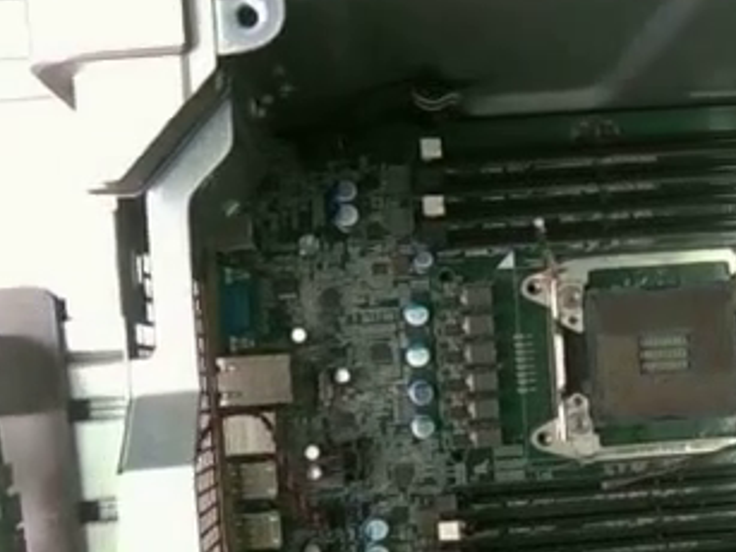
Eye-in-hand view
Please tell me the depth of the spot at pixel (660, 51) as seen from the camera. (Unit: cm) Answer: 30.3
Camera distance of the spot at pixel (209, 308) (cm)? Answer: 32.5
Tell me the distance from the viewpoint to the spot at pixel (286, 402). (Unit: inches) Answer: 12.6
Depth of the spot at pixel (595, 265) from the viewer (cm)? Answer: 35.3
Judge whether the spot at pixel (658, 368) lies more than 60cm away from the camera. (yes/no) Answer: No
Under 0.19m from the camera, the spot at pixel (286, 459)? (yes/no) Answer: No
